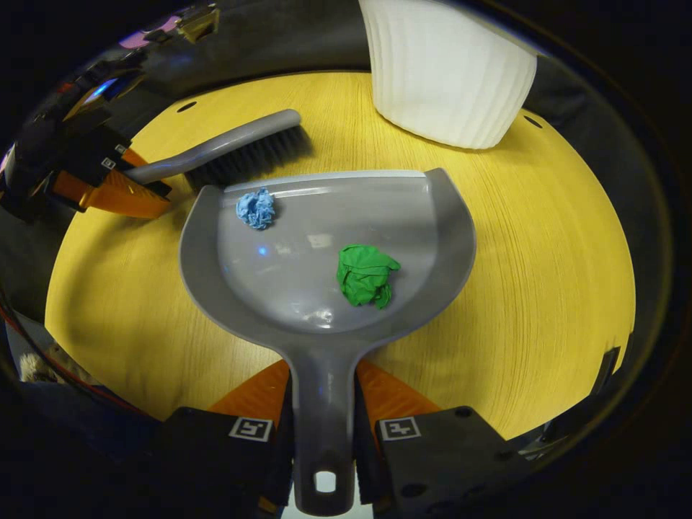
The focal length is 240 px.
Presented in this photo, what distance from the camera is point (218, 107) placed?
288 millimetres

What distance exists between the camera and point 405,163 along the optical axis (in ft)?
0.664

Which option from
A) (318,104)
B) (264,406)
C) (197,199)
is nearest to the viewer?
(264,406)

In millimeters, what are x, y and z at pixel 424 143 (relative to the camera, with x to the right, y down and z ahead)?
(90, -146, 217)

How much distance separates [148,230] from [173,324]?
0.415 feet

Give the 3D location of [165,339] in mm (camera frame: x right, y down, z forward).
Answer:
(-145, 74, 134)

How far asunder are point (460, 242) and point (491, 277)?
44mm

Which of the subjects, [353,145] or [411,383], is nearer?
[411,383]

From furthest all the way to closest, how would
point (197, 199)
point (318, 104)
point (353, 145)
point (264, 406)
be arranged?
point (318, 104) > point (353, 145) > point (197, 199) > point (264, 406)

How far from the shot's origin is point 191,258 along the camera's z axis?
0.446 ft

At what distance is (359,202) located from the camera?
181 mm

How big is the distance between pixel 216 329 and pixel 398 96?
11.67 inches

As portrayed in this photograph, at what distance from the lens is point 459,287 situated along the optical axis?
12.3 cm

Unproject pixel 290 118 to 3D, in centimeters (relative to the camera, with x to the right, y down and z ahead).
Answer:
(-4.4, -14.0, 16.1)

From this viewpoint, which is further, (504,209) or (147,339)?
(504,209)

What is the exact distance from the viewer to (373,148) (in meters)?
0.212

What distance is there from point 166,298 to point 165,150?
11.27 inches

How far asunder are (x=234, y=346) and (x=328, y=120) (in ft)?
0.952

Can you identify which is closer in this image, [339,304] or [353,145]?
[339,304]

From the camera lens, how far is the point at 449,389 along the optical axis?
0.394ft

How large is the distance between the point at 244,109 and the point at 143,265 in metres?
0.310

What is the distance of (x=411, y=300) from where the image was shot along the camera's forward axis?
6.02 inches

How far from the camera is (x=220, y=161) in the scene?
0.560 ft
